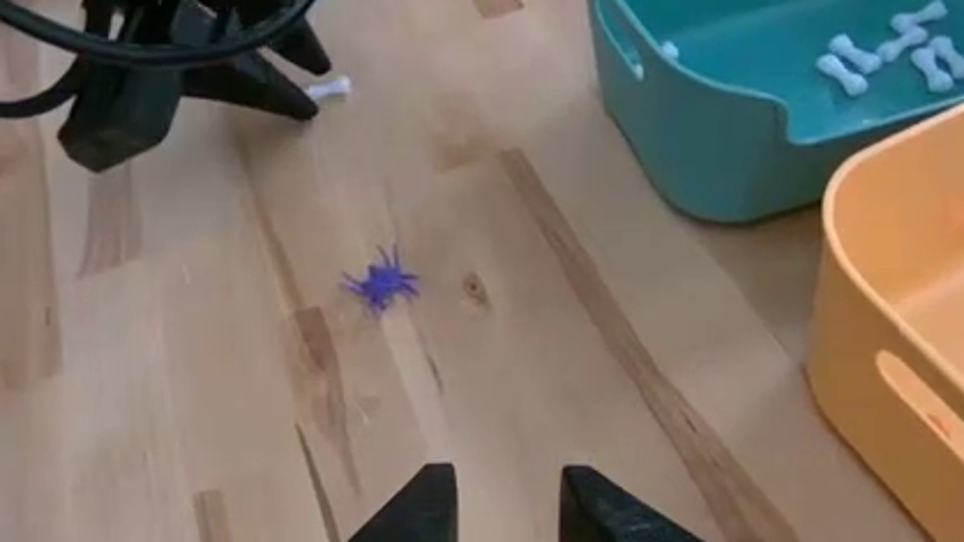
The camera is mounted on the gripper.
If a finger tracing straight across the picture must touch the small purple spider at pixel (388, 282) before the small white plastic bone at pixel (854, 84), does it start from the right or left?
left
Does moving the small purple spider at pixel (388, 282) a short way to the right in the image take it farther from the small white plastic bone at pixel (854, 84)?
no
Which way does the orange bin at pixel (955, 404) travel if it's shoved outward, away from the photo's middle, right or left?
right
